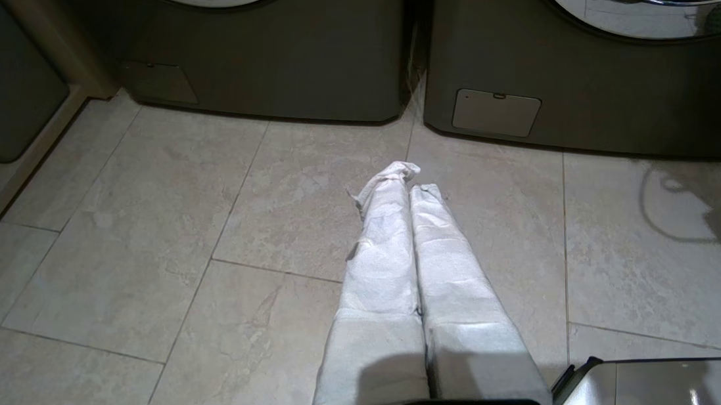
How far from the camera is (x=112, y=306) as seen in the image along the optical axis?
83.6cm

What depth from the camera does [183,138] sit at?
106.9cm

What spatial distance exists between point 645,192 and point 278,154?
0.819m

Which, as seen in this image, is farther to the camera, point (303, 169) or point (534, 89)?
point (303, 169)

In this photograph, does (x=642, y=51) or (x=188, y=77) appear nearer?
(x=642, y=51)

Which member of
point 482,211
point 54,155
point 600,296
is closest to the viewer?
point 600,296

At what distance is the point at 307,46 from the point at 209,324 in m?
0.573

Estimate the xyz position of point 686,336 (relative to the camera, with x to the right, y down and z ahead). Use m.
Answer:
(0.575, 0.237, 0.726)

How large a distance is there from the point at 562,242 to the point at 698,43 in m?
0.402

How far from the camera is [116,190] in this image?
0.993 metres

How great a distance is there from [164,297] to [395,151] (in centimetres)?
58.4

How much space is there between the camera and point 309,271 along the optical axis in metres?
0.850

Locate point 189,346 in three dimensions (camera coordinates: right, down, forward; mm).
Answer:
(-316, 267, 781)

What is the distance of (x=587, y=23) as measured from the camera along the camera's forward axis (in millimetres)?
685

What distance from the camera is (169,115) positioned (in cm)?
111.4

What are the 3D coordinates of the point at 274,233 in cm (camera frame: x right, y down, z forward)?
(-18.2, 6.6, 90.4)

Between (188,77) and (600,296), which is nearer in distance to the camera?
(600,296)

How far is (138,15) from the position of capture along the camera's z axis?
85.5cm

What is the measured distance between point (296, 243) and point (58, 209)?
0.564m

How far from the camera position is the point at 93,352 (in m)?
0.787

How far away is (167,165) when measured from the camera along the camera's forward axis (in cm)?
102.4

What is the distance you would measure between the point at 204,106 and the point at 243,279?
1.567 ft

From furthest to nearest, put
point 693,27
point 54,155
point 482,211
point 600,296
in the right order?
point 54,155 → point 482,211 → point 600,296 → point 693,27
